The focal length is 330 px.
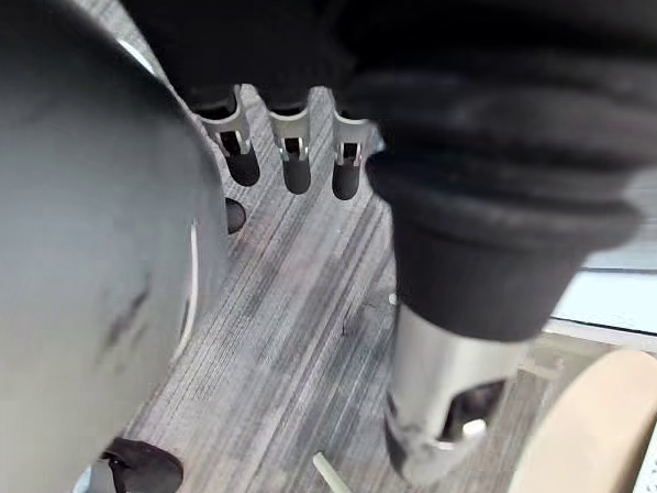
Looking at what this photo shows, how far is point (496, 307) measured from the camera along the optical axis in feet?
0.182

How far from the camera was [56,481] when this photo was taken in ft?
0.200

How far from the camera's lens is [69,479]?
0.066 meters

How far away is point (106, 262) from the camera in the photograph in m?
0.064

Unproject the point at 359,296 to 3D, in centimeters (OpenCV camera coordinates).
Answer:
(6.3, 10.1, 66.5)

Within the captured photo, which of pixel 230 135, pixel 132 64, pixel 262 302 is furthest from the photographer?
pixel 262 302

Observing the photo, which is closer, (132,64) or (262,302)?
(132,64)

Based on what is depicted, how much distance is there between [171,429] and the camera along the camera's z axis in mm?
544

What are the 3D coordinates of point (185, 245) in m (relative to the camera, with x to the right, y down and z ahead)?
(-0.038, 0.000, 0.089)

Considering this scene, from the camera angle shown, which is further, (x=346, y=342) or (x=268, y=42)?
(x=346, y=342)

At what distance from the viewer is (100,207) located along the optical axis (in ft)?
0.203

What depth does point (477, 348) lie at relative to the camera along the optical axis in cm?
6.0

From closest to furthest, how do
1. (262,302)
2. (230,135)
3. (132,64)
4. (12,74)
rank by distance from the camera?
1. (12,74)
2. (132,64)
3. (230,135)
4. (262,302)

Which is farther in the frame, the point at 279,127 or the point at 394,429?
the point at 279,127

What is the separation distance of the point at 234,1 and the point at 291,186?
5.32 inches

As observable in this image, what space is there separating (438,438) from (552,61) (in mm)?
71

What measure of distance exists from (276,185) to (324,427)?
47.2cm

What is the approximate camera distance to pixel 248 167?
6.76 inches

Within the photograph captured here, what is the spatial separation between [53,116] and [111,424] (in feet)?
0.211

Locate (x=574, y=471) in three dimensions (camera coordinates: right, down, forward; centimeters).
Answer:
(23.8, 21.7, 31.2)

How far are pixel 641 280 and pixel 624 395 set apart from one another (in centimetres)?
41.6

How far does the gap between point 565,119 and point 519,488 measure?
37.8 cm

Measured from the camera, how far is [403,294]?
0.215 ft
